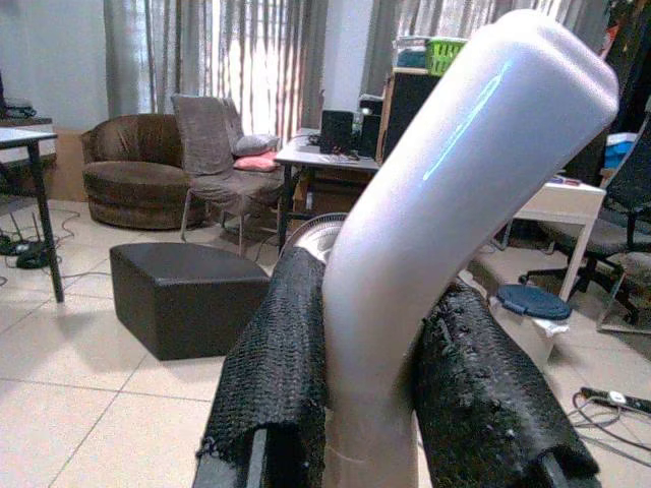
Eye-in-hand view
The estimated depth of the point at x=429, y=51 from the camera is 1.269 meters.
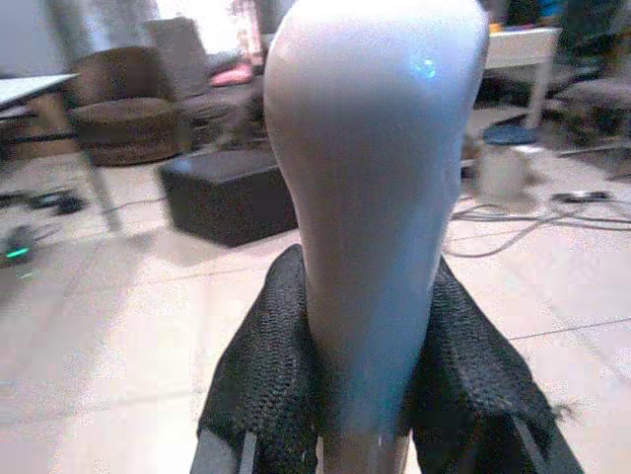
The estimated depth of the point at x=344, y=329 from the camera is 0.060 meters.
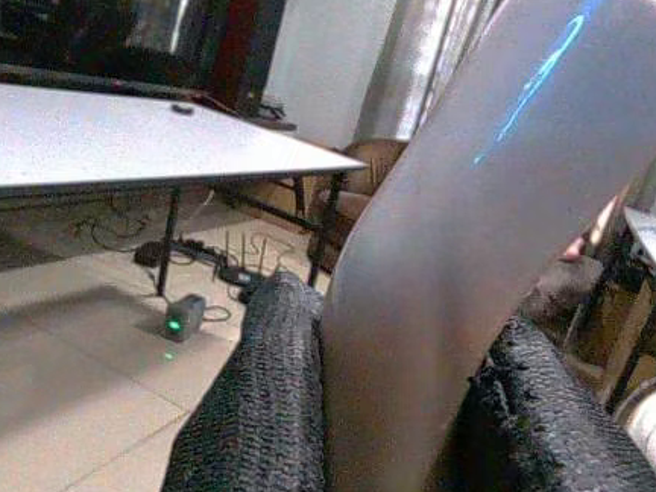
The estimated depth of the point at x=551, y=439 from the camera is 0.061 meters.
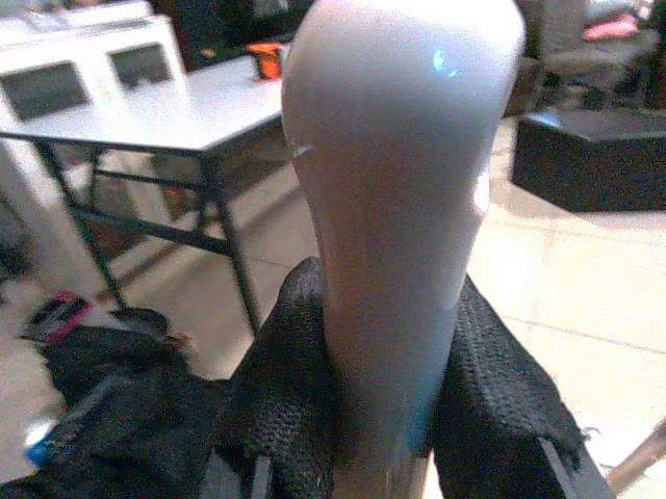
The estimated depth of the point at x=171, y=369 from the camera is 0.900 meters.
